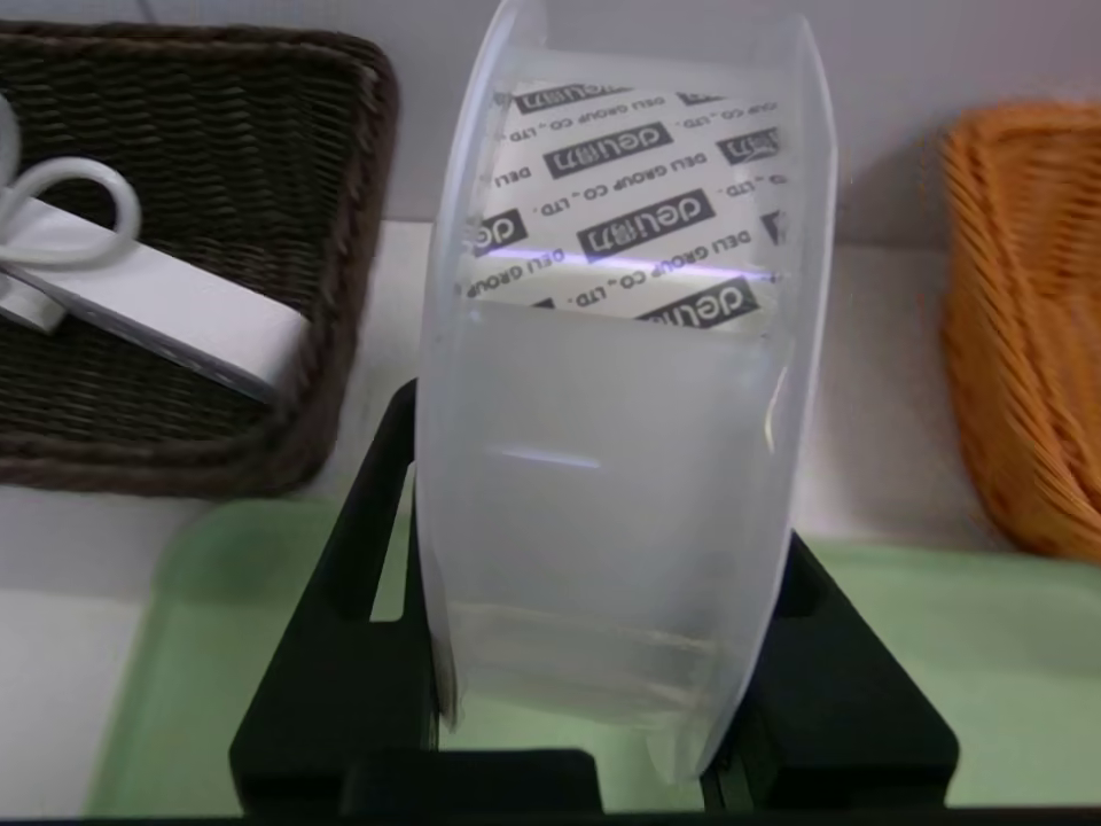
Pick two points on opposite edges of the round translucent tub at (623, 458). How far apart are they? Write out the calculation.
Actual size ≈ 3.3 cm
Edges: (420, 360), (807, 410)
Size in the image = √((807 − 420)² + (410 − 360)²) = 390 px
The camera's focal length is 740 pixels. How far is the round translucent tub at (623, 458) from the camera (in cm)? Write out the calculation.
Depth = focal length × actual size ÷ size in the image = 740 × 3.3 ÷ 390 = 6.3 cm
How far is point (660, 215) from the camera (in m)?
0.07
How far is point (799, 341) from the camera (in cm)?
6.1
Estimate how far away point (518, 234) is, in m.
0.07
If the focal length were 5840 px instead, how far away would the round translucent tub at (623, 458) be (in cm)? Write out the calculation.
Depth = focal length × actual size ÷ size in the image = 5840 × 3.3 ÷ 390 = 49.4 cm
